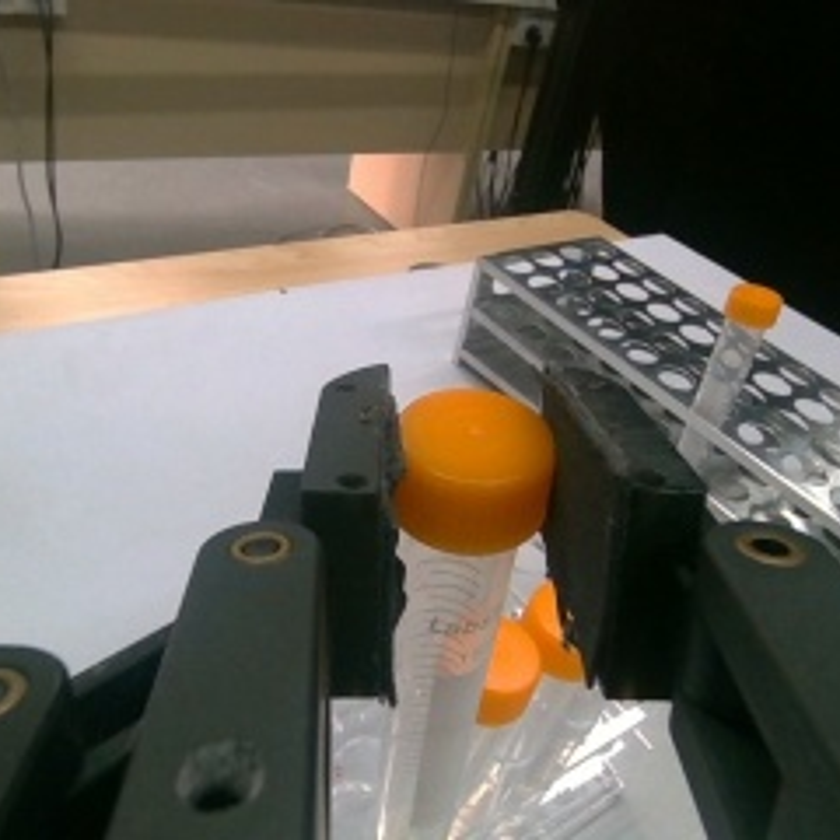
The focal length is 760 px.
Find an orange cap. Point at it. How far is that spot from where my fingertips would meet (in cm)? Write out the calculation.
Where the fingertips would meet: at (456, 433), depth ≈ 11.2 cm
Orange cap: at (516, 670), depth ≈ 15.6 cm
Ahead = object depth − fingertip depth = 15.6 − 11.2 = 4.4 cm
Right of the fingertips ≈ 1.6 cm
Down from the fingertips ≈ 4.9 cm
Distance = √(ahead² + right² + down²) = √(4.4² + 1.6² + 4.9²) = 6.8 cm
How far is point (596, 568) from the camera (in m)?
0.08
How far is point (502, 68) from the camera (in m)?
1.83
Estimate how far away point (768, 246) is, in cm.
128.8
